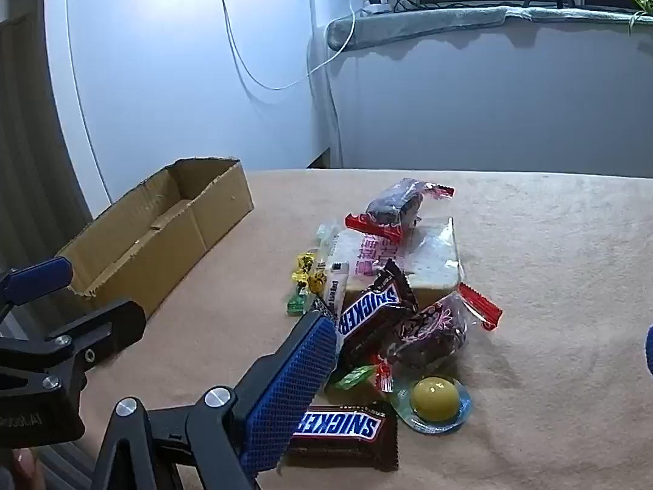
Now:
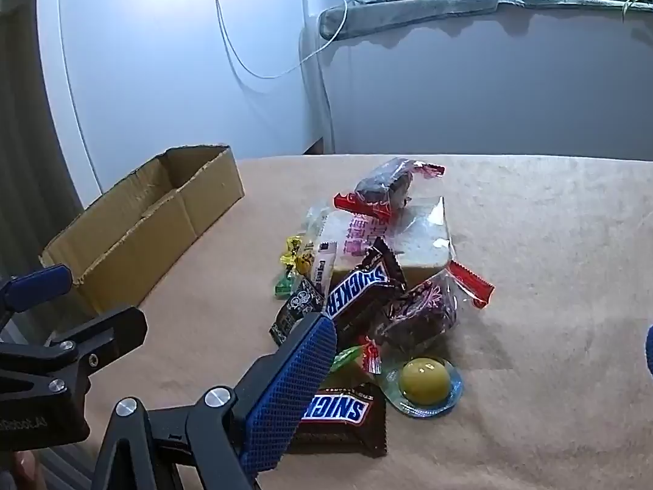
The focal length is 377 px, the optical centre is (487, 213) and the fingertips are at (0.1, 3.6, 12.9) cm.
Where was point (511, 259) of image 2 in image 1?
[519, 279]
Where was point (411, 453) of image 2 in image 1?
[422, 468]
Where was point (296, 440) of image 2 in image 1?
[310, 453]
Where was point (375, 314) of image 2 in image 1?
[386, 333]
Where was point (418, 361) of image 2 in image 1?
[429, 380]
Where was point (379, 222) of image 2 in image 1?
[390, 242]
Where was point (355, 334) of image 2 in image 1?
[367, 353]
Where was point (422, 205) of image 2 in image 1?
[431, 225]
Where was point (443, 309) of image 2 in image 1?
[453, 330]
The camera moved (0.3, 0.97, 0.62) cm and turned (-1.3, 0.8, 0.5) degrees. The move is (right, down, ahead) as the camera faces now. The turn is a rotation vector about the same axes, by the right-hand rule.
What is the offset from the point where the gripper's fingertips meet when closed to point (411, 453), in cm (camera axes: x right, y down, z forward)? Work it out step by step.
Match in image 1: (422, 468)
Lens distortion: too large to triangulate
Depth by eye ~ 15.9 cm
Right of the camera ~ -3.8 cm
Down from the camera ~ 12.1 cm
Offset = (right, down, depth) - fingertips = (-3.8, 12.1, 15.9) - (0.1, 3.6, 12.9) = (-3.9, 8.5, 3.0) cm
Between the fingers? no
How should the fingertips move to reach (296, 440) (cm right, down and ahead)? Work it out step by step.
Match in image 1: (310, 453)
Lens distortion: too large to triangulate
Depth by eye ~ 15.7 cm
Right of the camera ~ -10.4 cm
Down from the camera ~ 12.4 cm
Offset = (right, down, depth) - fingertips = (-10.4, 12.4, 15.7) - (0.1, 3.6, 12.9) = (-10.5, 8.8, 2.8) cm
Between the fingers? no
